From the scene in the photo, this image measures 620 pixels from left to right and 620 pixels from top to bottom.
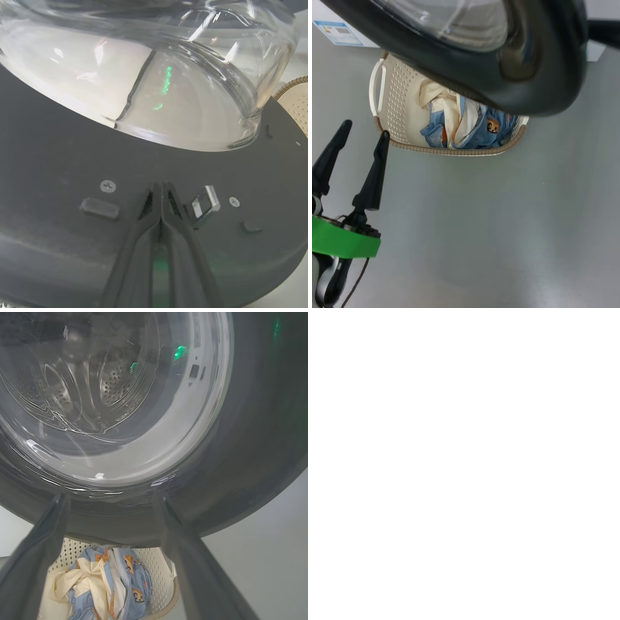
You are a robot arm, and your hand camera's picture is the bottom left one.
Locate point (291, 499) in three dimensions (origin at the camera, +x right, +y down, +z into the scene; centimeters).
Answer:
(52.8, 13.0, 91.1)

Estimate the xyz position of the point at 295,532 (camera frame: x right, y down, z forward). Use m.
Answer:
(0.452, 0.214, 0.760)

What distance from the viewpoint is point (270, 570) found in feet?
2.01

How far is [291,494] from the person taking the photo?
942 millimetres

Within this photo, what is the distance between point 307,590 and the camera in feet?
1.93

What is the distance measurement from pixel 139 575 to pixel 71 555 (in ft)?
0.51

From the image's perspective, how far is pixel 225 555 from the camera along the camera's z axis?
0.62m

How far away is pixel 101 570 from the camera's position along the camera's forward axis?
399mm

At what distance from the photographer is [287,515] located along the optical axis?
0.82 meters

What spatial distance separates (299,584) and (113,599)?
1.639 feet

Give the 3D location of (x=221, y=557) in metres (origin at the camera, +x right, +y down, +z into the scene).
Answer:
(0.178, 0.247, 0.611)

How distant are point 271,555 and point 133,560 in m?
0.41

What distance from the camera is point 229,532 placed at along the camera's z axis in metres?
0.69

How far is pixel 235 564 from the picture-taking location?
0.60 metres

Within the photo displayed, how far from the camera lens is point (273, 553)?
66.3cm
